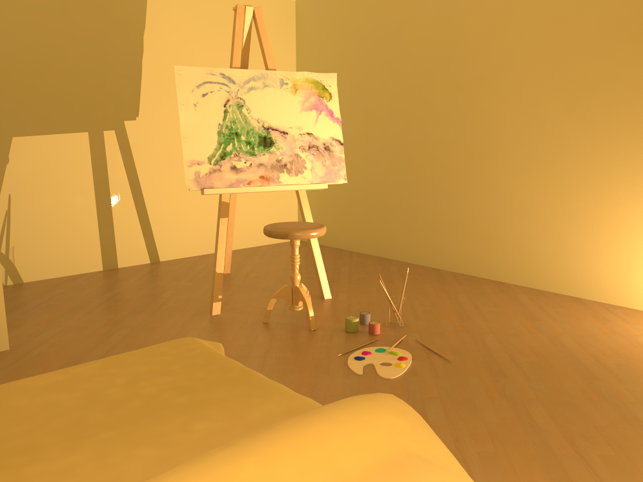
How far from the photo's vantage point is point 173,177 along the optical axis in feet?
15.8

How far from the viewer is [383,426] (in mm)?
1162

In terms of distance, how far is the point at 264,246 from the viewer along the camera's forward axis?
547cm

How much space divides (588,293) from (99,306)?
3093 mm

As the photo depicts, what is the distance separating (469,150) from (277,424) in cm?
346

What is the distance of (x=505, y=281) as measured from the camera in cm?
410

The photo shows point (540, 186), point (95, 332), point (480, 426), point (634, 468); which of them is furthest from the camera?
point (540, 186)

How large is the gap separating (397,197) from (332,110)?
1.29 meters

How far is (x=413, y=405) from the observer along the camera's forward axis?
2.23 m

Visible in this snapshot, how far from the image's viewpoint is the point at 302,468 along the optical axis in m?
1.02

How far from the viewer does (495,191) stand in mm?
4075

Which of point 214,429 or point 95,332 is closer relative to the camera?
point 214,429

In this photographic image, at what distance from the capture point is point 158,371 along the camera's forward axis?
4.96 feet

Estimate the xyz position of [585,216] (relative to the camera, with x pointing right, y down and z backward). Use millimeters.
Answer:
(1667, -155, -3619)

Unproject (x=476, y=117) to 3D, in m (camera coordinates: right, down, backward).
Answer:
(1.11, -0.89, -4.12)

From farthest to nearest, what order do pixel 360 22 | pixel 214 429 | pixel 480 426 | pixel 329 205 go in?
pixel 329 205
pixel 360 22
pixel 480 426
pixel 214 429

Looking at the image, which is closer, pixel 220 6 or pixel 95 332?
pixel 95 332

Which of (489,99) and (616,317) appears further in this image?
(489,99)

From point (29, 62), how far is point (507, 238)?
3.57 metres

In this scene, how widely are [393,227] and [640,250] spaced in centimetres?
193

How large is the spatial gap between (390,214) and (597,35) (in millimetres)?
2038

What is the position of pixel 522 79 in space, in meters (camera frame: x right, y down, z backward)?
(1.34, -1.08, -3.82)

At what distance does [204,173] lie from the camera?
10.9 ft
